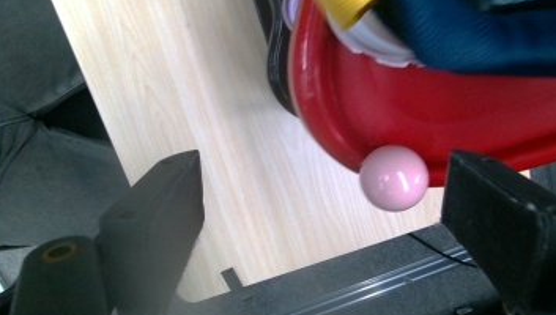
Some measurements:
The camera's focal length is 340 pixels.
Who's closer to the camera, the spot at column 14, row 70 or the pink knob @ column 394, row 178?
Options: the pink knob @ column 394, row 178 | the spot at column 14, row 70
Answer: the pink knob @ column 394, row 178
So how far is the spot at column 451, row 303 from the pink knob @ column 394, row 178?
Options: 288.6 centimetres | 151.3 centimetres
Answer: 151.3 centimetres
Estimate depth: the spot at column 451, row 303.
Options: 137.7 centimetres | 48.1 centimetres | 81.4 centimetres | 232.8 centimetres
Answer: 137.7 centimetres
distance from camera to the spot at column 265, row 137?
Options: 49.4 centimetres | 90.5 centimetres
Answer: 49.4 centimetres
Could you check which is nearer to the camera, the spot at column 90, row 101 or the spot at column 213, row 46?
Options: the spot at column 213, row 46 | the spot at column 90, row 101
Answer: the spot at column 213, row 46
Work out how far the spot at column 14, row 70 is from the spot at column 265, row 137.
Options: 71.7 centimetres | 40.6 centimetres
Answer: 40.6 centimetres
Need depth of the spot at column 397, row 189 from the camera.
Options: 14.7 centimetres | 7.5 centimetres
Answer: 14.7 centimetres
